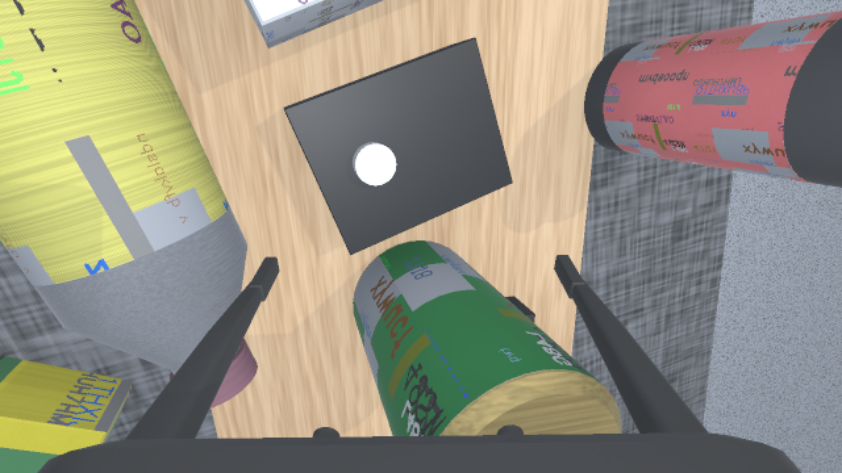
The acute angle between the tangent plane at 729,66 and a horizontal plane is 90°.
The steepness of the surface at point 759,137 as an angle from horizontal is 90°.
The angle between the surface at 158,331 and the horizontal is 29°.
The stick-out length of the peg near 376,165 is 0.7 cm.
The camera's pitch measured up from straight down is 25°.
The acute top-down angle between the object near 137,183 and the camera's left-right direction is 75°.
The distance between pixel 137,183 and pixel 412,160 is 9.7 cm.
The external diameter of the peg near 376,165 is 1.6 cm.
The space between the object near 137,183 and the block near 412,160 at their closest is 3.1 cm.
